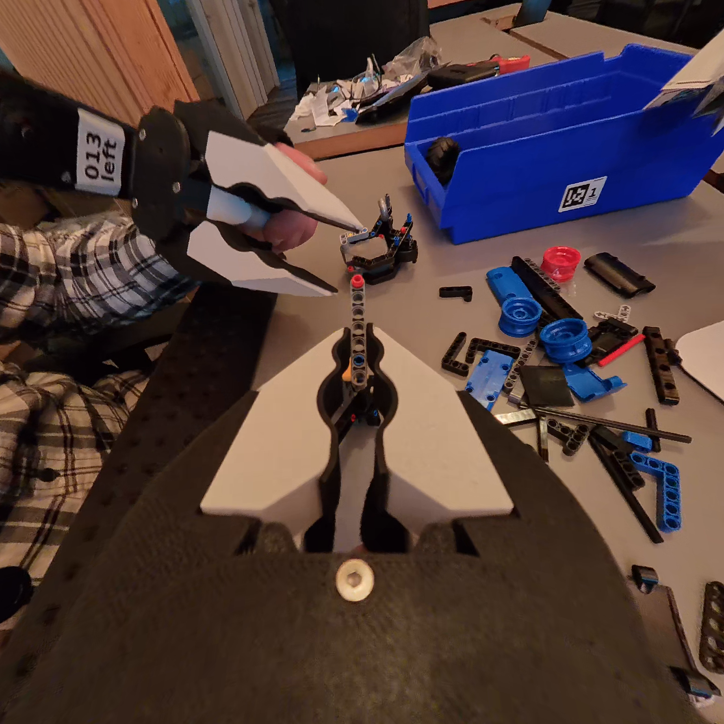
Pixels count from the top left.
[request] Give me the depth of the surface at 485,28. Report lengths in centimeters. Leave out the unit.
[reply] 100.6
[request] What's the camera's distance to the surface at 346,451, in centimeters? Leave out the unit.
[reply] 23.8
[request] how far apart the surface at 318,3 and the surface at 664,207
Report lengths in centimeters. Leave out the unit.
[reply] 97.5
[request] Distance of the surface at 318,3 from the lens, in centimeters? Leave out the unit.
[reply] 80.5
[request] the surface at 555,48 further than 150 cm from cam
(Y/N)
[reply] N
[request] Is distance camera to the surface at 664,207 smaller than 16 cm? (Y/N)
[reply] N
